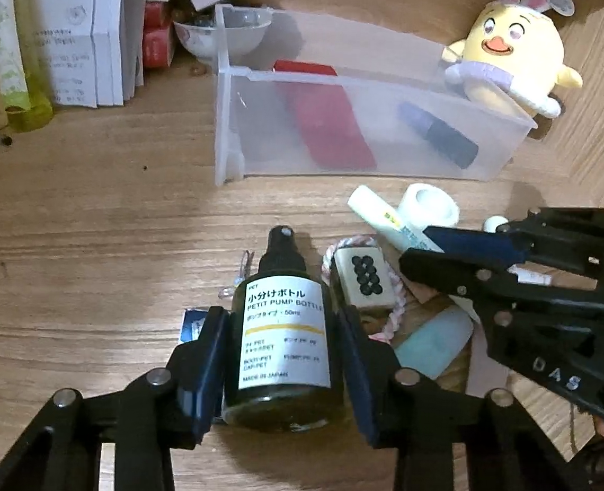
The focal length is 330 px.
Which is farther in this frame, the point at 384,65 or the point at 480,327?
the point at 384,65

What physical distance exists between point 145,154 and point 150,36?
135 millimetres

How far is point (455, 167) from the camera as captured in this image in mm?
237

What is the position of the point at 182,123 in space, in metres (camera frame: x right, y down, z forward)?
(-0.092, -0.094, 0.227)

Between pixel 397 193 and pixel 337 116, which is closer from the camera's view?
pixel 337 116

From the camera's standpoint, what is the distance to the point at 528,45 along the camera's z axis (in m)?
0.268

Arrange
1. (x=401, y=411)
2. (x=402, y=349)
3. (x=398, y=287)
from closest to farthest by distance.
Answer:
(x=401, y=411) → (x=402, y=349) → (x=398, y=287)

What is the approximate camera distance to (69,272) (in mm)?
137

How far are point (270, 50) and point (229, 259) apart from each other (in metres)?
0.217

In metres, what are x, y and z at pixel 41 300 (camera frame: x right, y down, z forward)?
(-0.131, 0.029, 0.124)

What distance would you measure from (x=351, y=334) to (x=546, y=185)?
351 mm

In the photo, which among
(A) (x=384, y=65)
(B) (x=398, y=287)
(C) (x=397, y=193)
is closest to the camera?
(B) (x=398, y=287)

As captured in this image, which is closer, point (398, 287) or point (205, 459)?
point (205, 459)

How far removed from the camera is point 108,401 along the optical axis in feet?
0.226

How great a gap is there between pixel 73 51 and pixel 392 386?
0.296 m

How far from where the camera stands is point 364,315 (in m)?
0.148

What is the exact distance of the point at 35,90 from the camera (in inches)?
7.05

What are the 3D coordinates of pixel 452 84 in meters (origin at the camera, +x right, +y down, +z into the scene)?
(0.167, -0.173, 0.296)

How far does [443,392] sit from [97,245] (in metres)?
0.170

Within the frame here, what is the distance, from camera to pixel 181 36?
10.22 inches

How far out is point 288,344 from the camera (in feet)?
0.310

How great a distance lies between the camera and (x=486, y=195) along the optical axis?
25.0cm

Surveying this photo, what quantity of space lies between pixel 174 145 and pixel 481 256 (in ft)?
0.671
